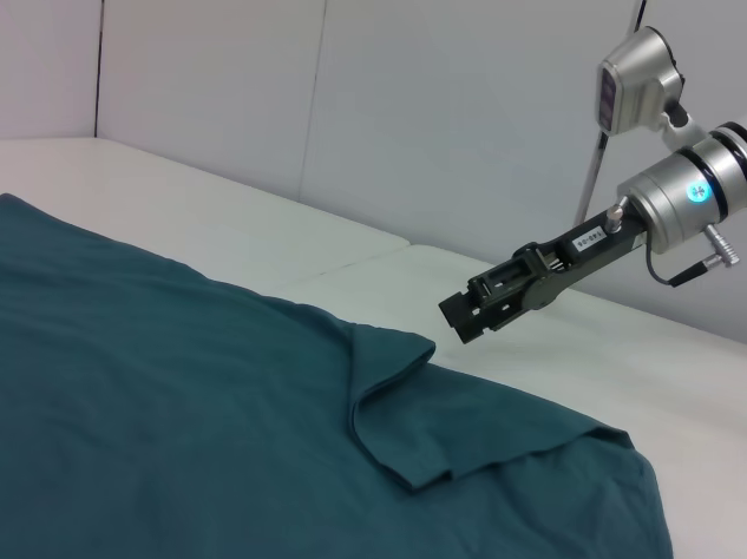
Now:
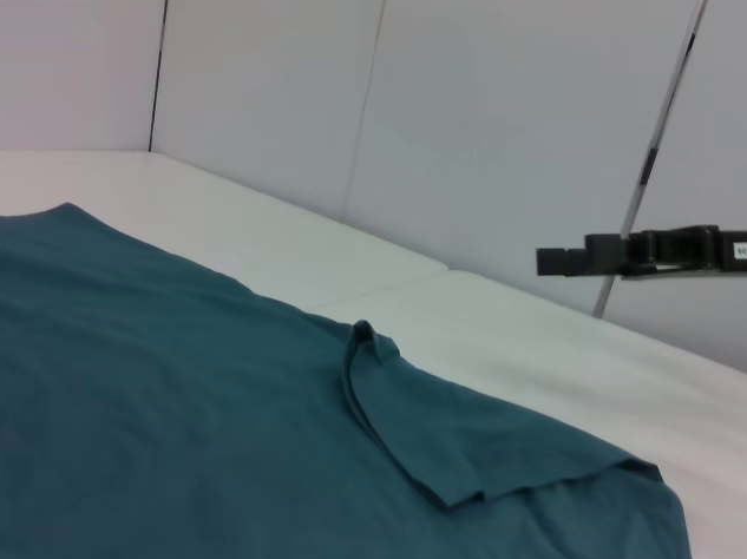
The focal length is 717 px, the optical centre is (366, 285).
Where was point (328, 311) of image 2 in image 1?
[287, 294]
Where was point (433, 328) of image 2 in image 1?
[396, 305]
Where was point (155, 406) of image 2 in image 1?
[102, 403]
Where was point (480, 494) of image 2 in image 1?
[448, 473]
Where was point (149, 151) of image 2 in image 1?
[94, 136]
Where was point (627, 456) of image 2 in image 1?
[596, 425]
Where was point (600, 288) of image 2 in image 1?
hidden
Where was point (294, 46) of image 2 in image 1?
[239, 21]
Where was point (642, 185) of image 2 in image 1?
[601, 150]
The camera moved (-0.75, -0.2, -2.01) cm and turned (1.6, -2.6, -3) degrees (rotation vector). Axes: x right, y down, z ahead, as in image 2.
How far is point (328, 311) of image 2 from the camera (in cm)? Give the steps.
In image 1: (287, 294)
Lens distortion: small
Corrected for the turn = (287, 294) rotated by (-1.6, 2.6, 3) degrees = (319, 311)
Shift in x = 319 - 328 = -9 px, too small to triangulate
Depth ≈ 68.0 cm
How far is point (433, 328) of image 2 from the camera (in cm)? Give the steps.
In image 1: (396, 305)
Lens distortion: small
Corrected for the turn = (396, 305) rotated by (-1.6, 2.6, 3) degrees = (427, 328)
Shift in x = 427 - 433 = -6 px, too small to triangulate
Depth ≈ 70.0 cm
